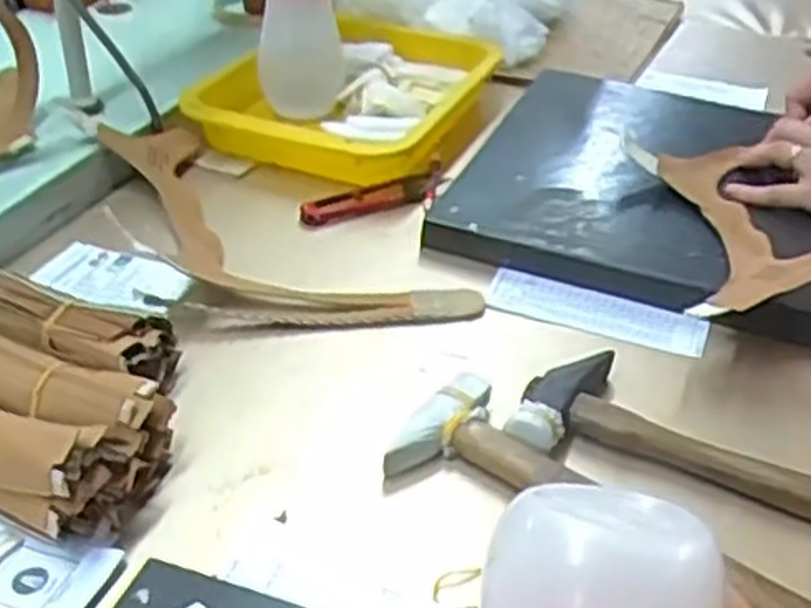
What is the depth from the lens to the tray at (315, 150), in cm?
81.5
